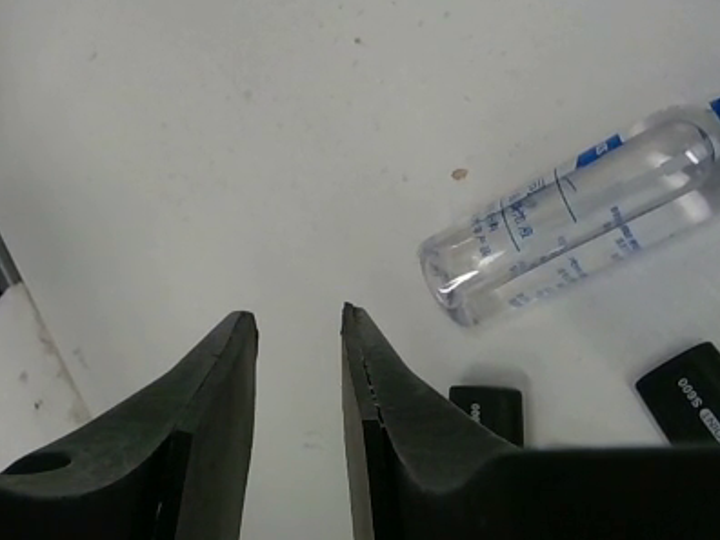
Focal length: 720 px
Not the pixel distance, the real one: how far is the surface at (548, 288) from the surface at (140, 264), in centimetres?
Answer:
19.3 centimetres
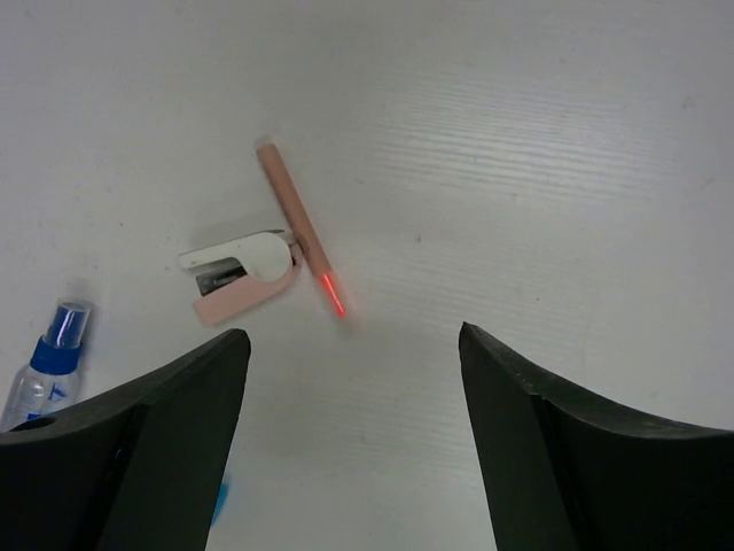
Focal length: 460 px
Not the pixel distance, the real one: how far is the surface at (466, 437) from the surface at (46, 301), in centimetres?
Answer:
26.5 centimetres
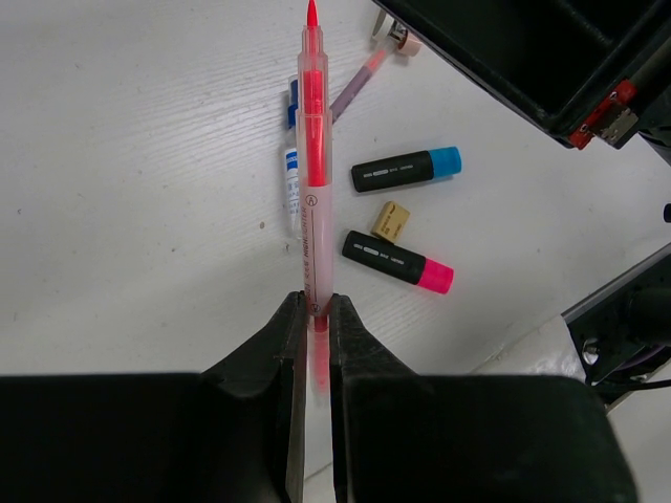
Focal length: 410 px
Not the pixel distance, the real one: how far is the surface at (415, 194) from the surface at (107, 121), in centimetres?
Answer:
25.7 centimetres
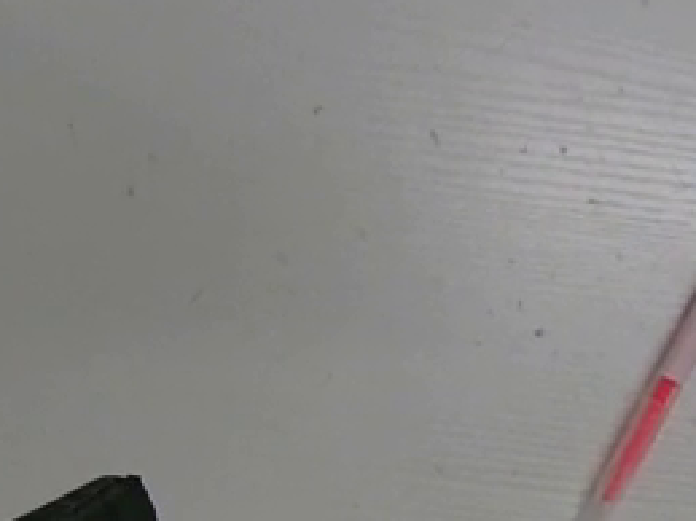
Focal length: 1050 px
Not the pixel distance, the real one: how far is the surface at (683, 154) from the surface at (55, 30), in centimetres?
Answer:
20.8 centimetres
